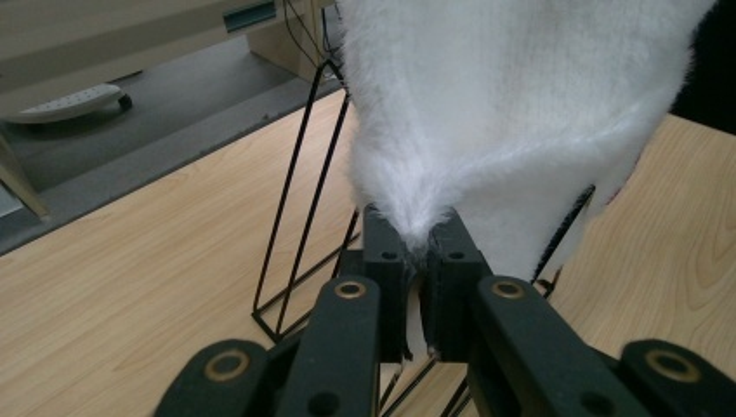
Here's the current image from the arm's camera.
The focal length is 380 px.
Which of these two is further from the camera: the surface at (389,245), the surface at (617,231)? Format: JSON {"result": "surface at (617,231)"}
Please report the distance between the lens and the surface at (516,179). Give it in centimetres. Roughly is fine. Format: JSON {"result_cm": 11}
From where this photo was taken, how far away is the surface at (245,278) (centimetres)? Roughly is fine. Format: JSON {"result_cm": 32}
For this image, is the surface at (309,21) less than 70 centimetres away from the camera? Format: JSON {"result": false}
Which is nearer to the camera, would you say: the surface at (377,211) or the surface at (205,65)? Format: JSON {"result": "surface at (377,211)"}
